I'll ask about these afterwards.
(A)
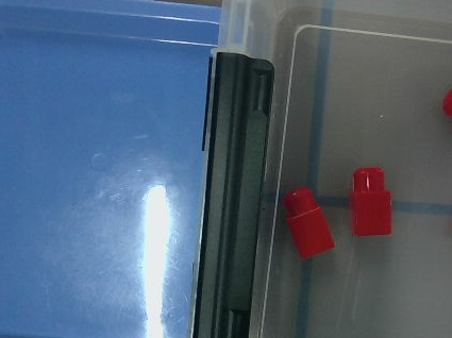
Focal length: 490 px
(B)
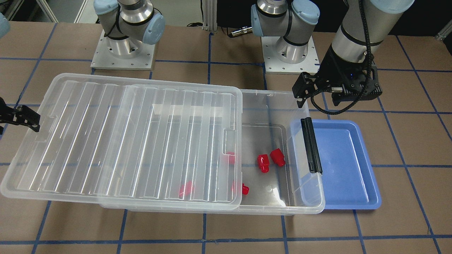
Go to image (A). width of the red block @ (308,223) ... 0.031 meters
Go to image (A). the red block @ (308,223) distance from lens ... 0.417 meters
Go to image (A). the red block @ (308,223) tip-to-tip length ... 0.058 meters
